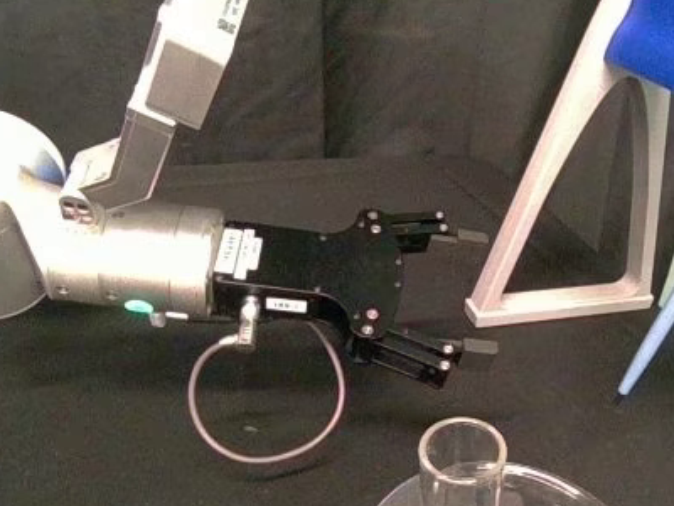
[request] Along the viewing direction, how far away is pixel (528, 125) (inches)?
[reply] 32.1 inches.
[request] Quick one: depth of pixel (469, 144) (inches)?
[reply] 32.6 inches.
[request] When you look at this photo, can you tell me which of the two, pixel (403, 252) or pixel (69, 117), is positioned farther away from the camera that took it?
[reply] Pixel (69, 117).
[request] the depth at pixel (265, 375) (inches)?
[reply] 17.5 inches.
